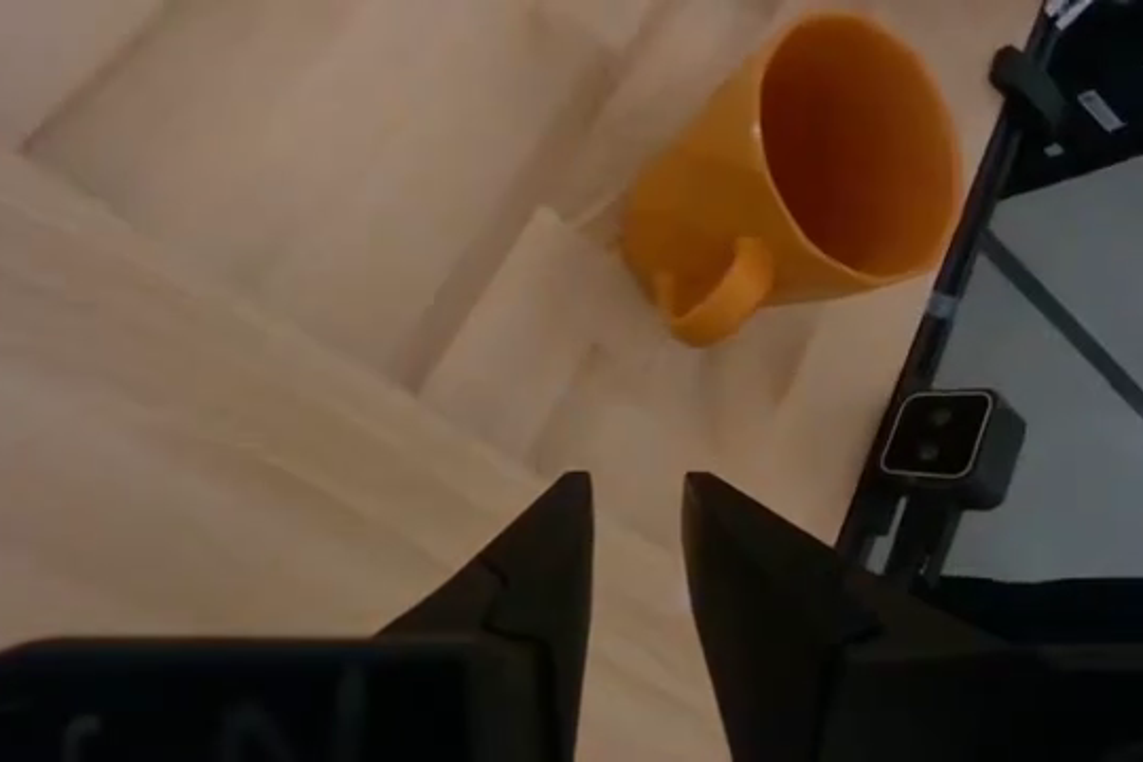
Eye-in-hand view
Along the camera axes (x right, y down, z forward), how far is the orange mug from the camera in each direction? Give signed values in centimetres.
(10.3, -8.0, 26.5)
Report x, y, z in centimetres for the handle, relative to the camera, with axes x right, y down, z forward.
(4.6, -2.4, 21.1)
